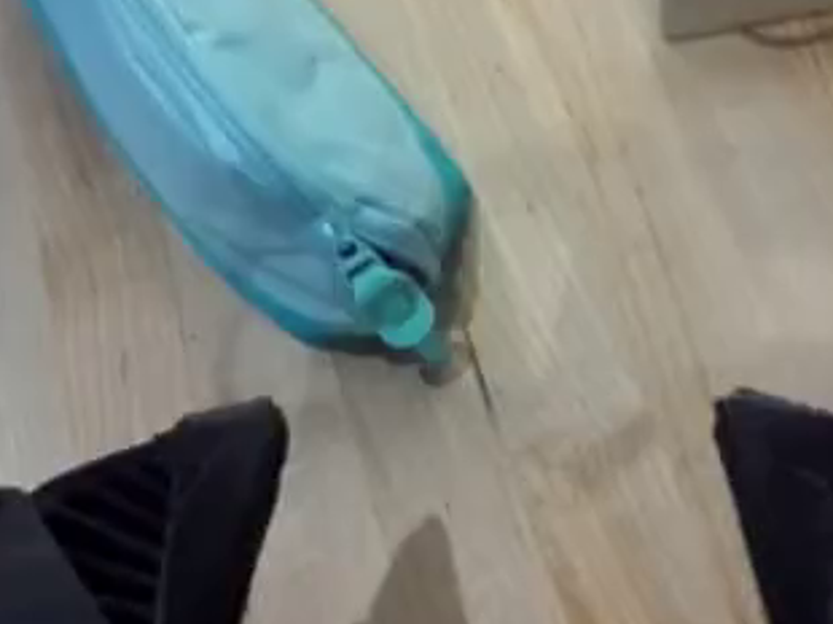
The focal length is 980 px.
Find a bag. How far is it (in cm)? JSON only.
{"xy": [205, 98], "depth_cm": 25.7}
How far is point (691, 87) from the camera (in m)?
0.333
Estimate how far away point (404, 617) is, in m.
0.294
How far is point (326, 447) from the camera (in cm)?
31.4
